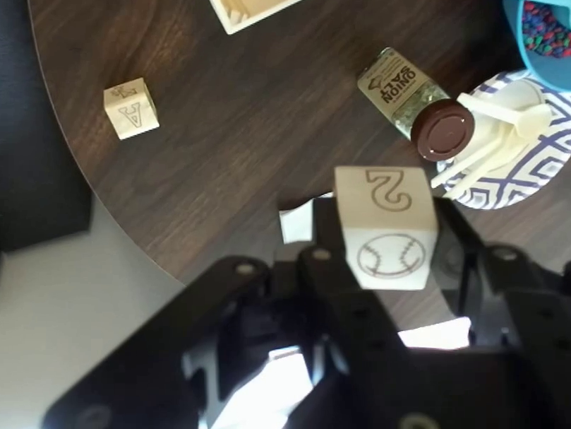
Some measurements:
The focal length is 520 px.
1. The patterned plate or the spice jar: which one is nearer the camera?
spice jar
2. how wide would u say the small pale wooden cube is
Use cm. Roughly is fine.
3
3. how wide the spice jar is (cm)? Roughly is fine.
4
